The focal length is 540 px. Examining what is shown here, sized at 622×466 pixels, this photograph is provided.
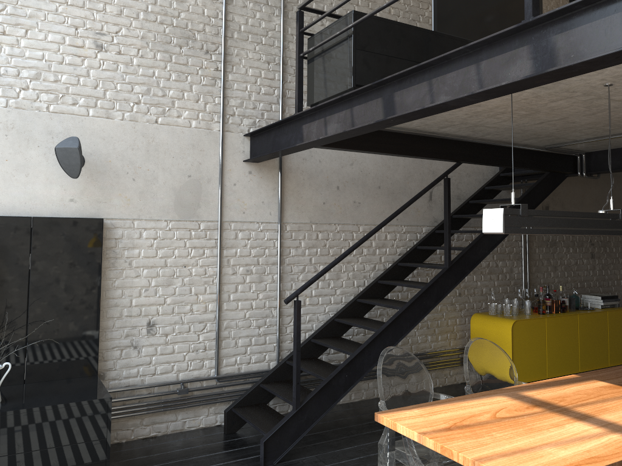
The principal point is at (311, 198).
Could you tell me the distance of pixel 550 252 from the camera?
6.80 metres

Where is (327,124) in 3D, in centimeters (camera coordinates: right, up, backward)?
(11, 51, -366)

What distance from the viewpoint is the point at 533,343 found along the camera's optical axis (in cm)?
558

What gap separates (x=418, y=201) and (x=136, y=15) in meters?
3.28

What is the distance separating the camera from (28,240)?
3.82 meters

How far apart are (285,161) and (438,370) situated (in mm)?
2823

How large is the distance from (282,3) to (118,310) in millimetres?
3084

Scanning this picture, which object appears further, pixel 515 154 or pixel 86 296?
pixel 515 154

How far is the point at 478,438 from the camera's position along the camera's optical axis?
2.34 m

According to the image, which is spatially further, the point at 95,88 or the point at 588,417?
the point at 95,88

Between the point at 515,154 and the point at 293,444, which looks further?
the point at 515,154

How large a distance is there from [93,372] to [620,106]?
13.6 ft

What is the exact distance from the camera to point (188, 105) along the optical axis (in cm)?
455

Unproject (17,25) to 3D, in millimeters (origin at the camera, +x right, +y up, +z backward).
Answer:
(-2155, 1268, -3952)

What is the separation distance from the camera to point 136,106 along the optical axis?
434 centimetres

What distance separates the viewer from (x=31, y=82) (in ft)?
13.0

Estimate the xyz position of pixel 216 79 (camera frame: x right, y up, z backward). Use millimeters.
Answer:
(-827, 1037, -4708)

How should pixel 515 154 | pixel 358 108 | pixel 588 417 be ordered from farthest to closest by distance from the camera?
pixel 515 154 > pixel 358 108 > pixel 588 417

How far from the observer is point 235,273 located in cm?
469

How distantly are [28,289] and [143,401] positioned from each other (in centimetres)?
125

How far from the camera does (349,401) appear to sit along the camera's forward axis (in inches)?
205

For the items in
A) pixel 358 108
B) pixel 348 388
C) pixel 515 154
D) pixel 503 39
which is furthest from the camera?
pixel 515 154

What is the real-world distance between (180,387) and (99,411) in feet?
3.32
